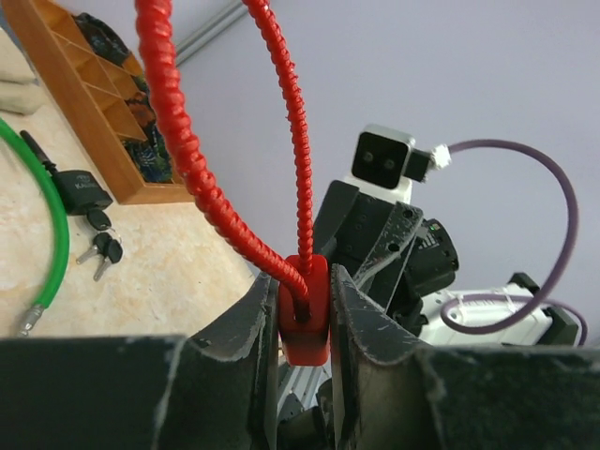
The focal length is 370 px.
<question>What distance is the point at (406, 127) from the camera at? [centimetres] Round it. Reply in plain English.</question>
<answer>The point at (406, 127) lies at roughly 78 centimetres from the camera.</answer>
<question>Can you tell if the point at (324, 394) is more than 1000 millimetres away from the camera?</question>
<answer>no</answer>
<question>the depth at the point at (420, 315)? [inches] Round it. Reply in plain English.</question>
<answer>From the viewpoint of this photo, the point at (420, 315) is 15 inches away.</answer>
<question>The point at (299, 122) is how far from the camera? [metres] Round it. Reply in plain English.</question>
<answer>In camera coordinates, the point at (299, 122) has a depth of 0.11 metres.</answer>
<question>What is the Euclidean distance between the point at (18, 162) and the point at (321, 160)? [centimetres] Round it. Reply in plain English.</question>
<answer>Measured point to point, the point at (18, 162) and the point at (321, 160) are 55 centimetres apart.</answer>
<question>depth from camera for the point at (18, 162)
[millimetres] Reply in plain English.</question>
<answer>From the viewpoint of this photo, the point at (18, 162) is 392 millimetres away.</answer>
